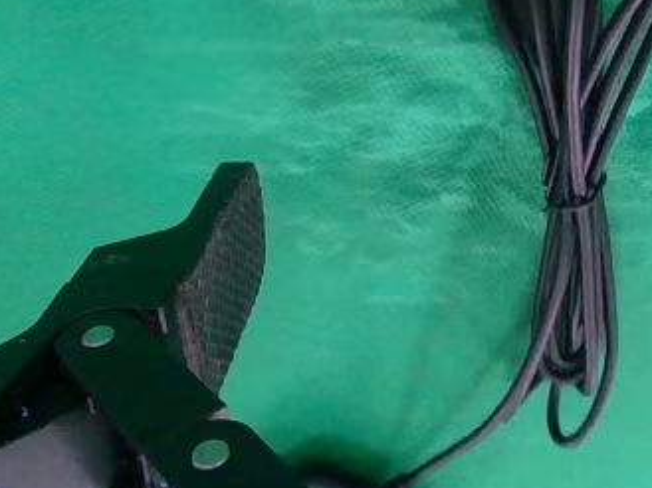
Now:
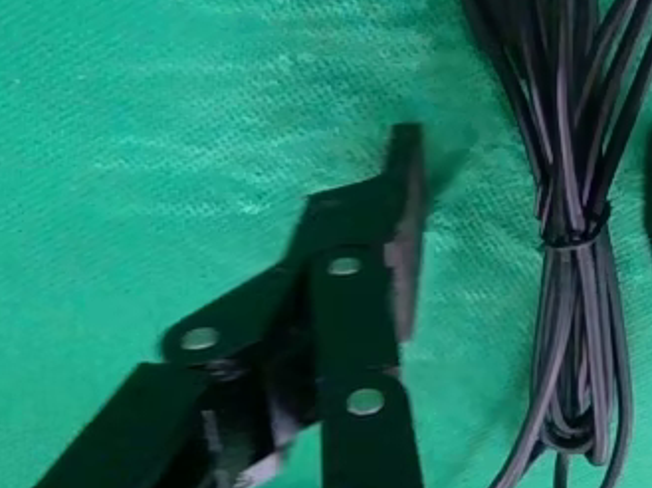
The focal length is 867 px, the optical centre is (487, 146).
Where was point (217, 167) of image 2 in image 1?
[271, 135]
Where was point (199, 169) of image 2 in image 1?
[256, 136]
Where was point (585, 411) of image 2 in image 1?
[578, 348]
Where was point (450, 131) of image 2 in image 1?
[471, 109]
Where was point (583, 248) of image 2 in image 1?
[582, 211]
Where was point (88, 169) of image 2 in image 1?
[161, 134]
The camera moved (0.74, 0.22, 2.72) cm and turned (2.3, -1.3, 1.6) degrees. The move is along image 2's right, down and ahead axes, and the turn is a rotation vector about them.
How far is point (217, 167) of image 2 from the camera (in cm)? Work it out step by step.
In image 1: (271, 135)
Lens distortion: small
With the camera's turn undone = (271, 135) rotated by (-2.3, 1.3, -1.6) degrees = (292, 176)
Disparity in x = 292 - 217 = 75 px
Pixels from centre = 292 - 487 = -195 px
Depth = (focal length * move right - pixels from centre * move ahead) / disparity = (867 * 0.74 - (-195) * 2.72) / 75 = (641.58 - (-530.4)) / 75 = 1171.98 / 75 = 15.6 cm
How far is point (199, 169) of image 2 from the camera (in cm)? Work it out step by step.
In image 1: (256, 136)
Lens distortion: small
With the camera's turn undone = (256, 136) rotated by (-2.3, 1.3, -1.6) degrees = (277, 177)
Disparity in x = 277 - 199 = 78 px
Pixels from centre = 277 - 487 = -210 px
Depth = (focal length * move right - pixels from centre * move ahead) / disparity = (867 * 0.74 - (-210) * 2.72) / 78 = (641.58 - (-571.2)) / 78 = 1212.78 / 78 = 15.5 cm
